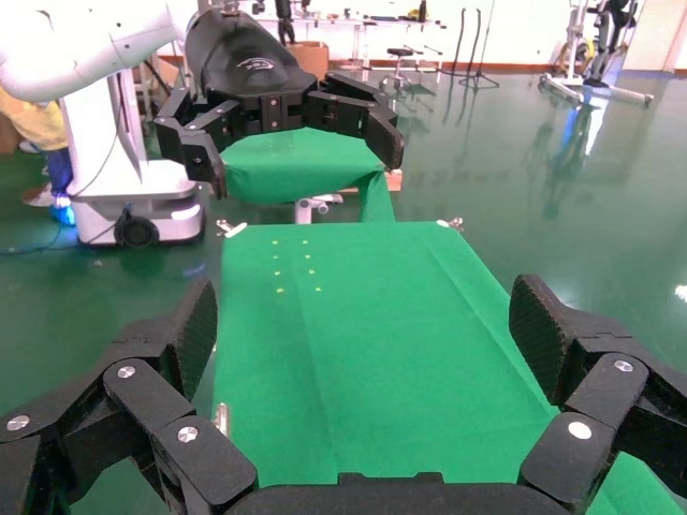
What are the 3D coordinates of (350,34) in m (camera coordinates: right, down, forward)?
(0.075, -2.472, 5.210)

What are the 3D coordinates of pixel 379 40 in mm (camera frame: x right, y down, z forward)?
(413, -2508, 5422)

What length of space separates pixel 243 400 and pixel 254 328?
0.586ft

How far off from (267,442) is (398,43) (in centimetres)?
563.3

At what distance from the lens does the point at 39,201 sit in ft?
10.18

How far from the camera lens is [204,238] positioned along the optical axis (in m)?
2.69

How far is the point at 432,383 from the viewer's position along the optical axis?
0.76 meters

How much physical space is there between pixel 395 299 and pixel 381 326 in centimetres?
9.1

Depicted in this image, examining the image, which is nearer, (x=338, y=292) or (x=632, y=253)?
(x=338, y=292)

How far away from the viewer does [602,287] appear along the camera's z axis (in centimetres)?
247.8

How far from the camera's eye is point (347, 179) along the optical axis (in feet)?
6.09

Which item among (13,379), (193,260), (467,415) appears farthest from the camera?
(193,260)

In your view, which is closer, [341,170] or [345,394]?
[345,394]

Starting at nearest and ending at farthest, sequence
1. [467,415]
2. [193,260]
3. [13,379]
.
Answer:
1. [467,415]
2. [13,379]
3. [193,260]

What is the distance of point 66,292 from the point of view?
2263 mm

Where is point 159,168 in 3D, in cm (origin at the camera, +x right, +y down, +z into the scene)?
(-109.3, -52.5, 275.7)

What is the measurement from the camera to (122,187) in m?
2.50

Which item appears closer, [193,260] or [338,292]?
[338,292]

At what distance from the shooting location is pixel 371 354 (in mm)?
822

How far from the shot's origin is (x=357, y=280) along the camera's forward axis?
102.2cm

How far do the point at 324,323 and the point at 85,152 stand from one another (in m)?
2.04

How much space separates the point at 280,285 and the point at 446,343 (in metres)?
0.37

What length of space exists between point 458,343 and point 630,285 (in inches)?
82.32
